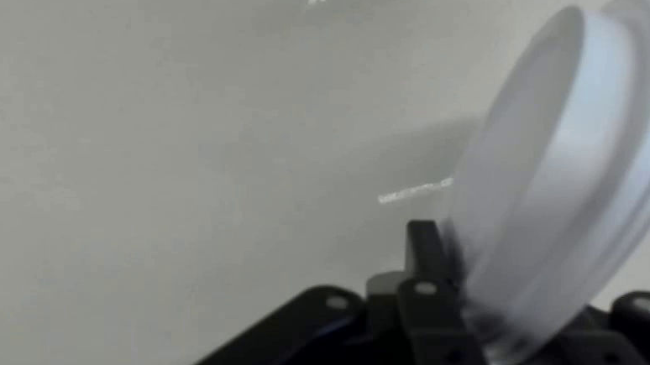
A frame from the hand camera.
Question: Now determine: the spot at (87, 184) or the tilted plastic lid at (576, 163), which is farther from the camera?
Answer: The spot at (87, 184).

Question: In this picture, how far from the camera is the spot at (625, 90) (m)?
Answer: 0.110 m.

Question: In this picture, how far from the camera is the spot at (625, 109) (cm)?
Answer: 10.9 cm.

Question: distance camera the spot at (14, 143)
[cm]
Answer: 21.2 cm.

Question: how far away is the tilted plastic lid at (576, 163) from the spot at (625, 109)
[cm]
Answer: 1.3 cm.

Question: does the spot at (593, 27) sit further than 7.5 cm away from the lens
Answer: Yes.

